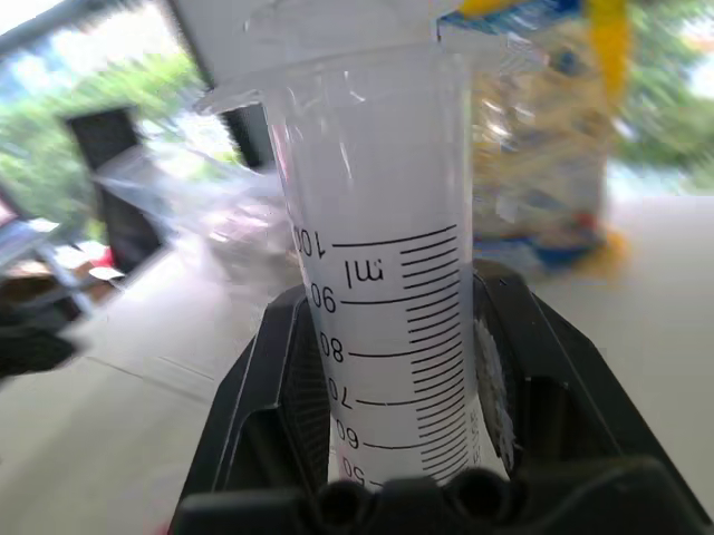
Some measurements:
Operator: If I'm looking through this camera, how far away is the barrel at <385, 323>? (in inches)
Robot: ~2.9 in
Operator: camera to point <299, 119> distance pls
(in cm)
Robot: ~6.8 cm
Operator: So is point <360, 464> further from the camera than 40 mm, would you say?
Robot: yes
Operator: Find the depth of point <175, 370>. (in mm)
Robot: ~464 mm
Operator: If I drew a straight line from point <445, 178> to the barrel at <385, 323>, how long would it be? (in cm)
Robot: ~2.5 cm
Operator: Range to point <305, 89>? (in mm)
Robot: ~66 mm
